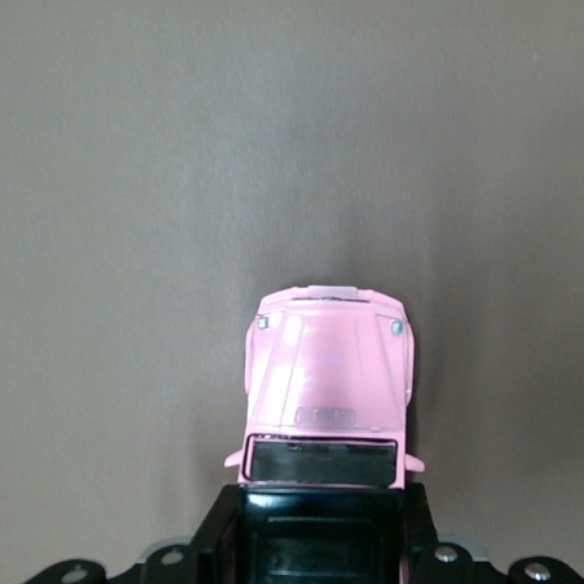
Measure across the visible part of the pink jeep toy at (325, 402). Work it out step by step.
Real size ≈ 5.6 cm
Edges: (323, 484), (330, 287)
Size in the image = √((330 - 323)² + (484 - 287)²) = 197 px
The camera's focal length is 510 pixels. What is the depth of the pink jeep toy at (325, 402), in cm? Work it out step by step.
Depth = focal length × real size / size in the image = 510 × 5.6 / 197 = 14.5 cm
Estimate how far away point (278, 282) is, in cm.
17.1
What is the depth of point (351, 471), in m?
0.134
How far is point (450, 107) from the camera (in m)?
0.167
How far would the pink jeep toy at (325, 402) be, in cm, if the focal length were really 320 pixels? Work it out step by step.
Depth = focal length × real size / size in the image = 320 × 5.6 / 197 = 9.1 cm
